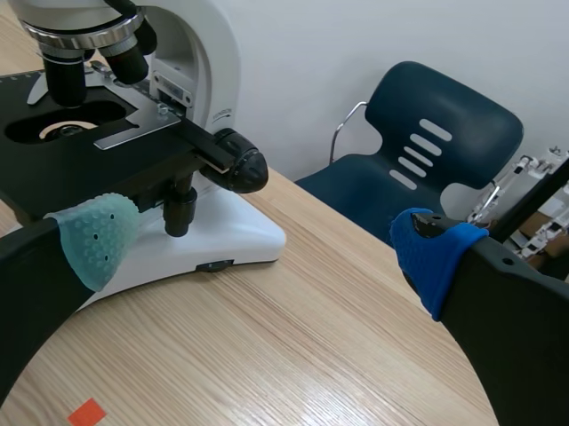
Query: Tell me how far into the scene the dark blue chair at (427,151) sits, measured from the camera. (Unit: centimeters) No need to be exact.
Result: approx. 113cm
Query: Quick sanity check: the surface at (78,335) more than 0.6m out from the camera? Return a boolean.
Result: false
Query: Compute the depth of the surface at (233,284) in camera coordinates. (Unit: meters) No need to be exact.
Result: approx. 0.39m
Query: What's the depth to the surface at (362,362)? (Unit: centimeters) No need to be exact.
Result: approx. 37cm
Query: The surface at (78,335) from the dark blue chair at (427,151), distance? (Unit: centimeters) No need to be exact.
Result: approx. 109cm
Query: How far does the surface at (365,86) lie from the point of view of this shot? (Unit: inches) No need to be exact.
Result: approx. 47in
